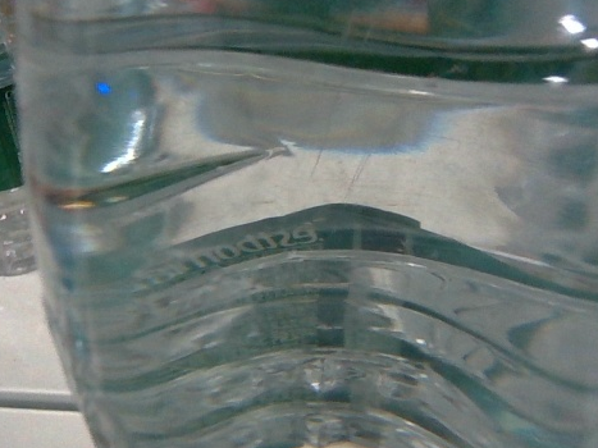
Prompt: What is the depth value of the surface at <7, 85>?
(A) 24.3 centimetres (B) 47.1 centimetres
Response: A

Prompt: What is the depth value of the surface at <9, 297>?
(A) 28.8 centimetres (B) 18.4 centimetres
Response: A

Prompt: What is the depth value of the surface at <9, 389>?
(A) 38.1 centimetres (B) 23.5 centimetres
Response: B

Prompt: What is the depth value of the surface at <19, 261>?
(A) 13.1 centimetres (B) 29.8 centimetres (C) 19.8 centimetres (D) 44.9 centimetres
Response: B

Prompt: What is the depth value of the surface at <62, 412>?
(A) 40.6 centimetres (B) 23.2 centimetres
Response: B

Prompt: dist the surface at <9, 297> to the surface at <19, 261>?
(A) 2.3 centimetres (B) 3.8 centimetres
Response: A

